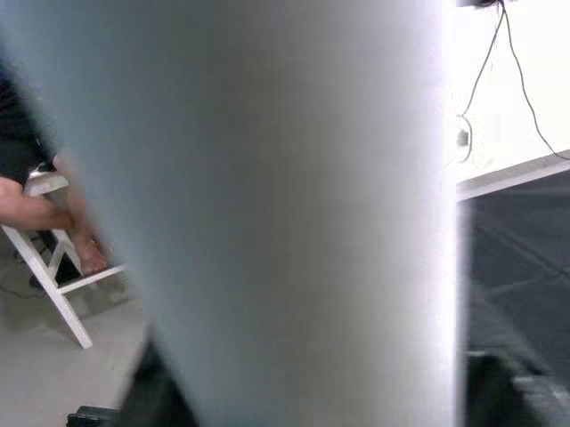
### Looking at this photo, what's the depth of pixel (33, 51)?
2.0 in or so.

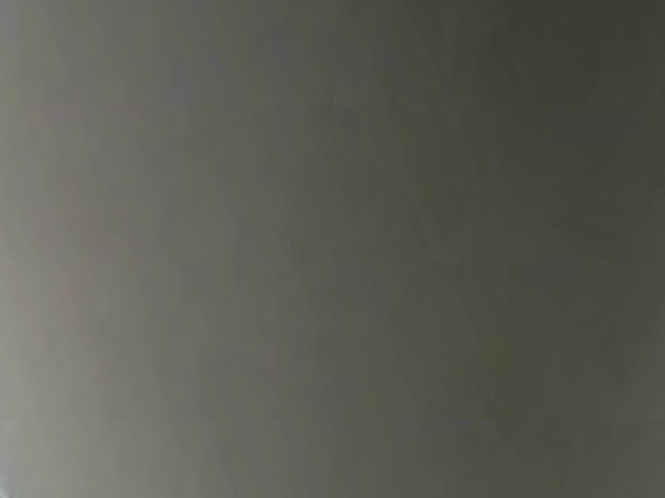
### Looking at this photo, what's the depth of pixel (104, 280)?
1.9 in or so.

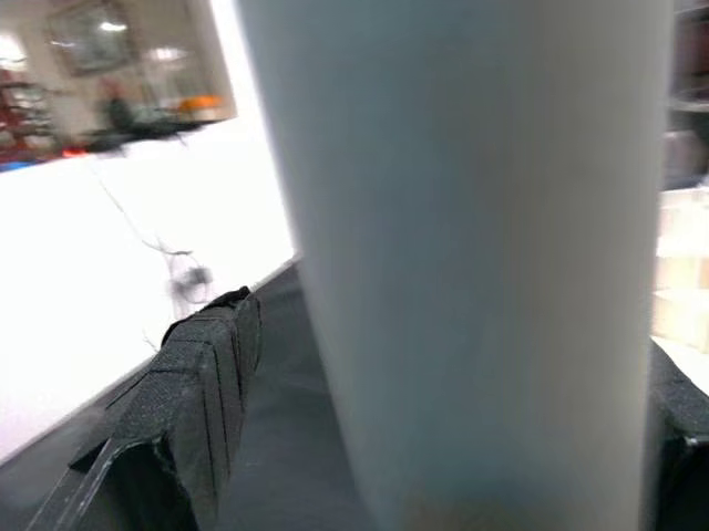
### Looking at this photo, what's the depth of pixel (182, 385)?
2.7 in or so.

